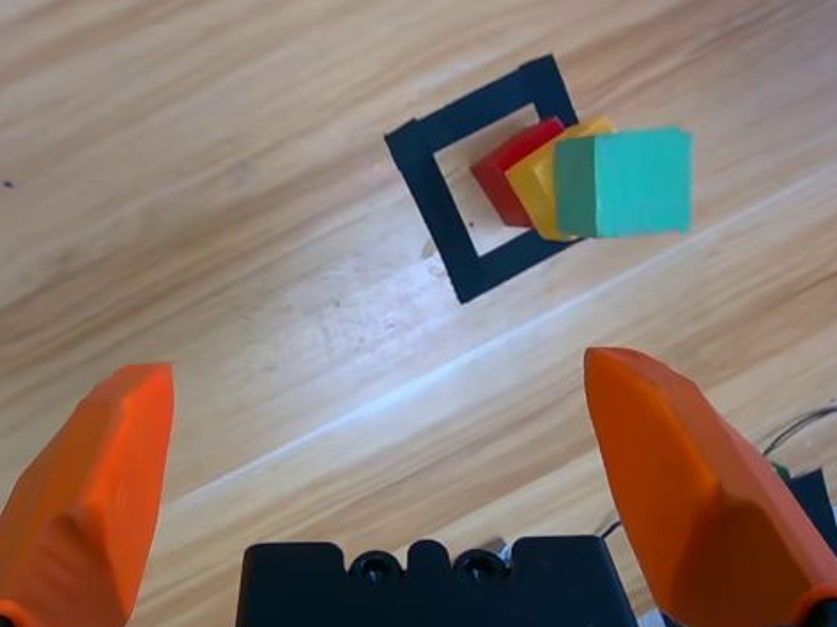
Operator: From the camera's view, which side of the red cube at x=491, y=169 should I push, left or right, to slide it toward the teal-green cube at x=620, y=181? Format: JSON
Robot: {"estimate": "left"}
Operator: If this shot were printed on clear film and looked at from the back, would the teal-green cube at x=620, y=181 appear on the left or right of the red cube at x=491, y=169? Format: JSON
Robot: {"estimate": "left"}
